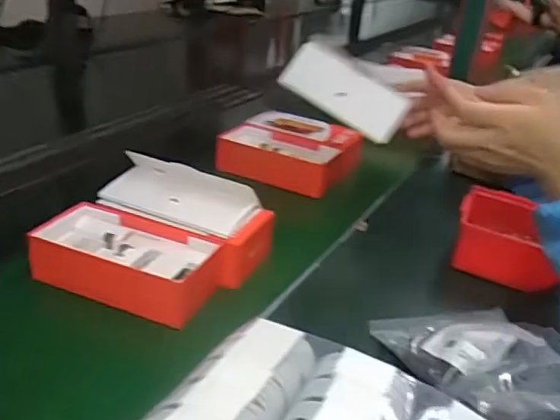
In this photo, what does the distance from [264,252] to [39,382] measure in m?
0.271

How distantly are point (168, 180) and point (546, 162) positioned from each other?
0.396 metres

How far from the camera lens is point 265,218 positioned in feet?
2.140

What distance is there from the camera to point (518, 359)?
465 mm

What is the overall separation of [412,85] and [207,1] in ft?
5.342

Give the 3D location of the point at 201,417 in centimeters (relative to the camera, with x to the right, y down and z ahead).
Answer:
(-4.4, 11.7, 32.6)

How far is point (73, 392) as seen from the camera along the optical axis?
498 mm

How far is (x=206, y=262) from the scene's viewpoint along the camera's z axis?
0.578 m

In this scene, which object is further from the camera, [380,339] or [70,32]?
[70,32]

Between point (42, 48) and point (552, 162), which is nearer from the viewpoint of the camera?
point (552, 162)

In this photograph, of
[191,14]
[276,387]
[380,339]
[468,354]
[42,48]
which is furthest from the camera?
[191,14]

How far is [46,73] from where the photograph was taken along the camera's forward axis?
1397mm

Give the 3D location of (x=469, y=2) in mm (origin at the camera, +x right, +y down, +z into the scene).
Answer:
(302, -331, 926)

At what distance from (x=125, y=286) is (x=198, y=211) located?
123 millimetres

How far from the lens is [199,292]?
0.570m

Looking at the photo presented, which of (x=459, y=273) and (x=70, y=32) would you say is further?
(x=70, y=32)

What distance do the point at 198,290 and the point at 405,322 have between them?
0.208 metres

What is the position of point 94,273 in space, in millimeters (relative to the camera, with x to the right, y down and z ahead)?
(-182, 62, 568)

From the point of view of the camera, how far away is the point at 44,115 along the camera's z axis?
1419mm

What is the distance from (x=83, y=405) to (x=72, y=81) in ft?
3.696

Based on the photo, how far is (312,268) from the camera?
0.658m

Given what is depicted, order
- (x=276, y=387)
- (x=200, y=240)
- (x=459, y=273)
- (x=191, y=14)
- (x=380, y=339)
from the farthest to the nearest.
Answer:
(x=191, y=14) > (x=459, y=273) > (x=200, y=240) > (x=380, y=339) > (x=276, y=387)

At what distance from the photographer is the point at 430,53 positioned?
154.8 cm
